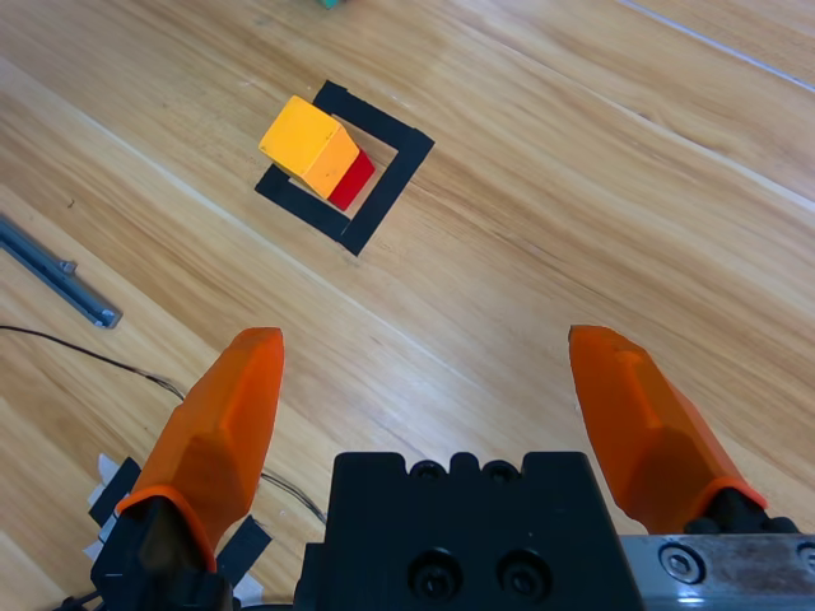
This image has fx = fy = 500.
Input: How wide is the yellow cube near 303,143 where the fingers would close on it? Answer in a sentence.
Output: I'd estimate 5 centimetres.
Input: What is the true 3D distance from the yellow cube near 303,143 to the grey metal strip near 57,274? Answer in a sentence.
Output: I'd say 25 centimetres.
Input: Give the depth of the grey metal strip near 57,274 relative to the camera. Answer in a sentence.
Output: It's roughly 40 centimetres from the lens.
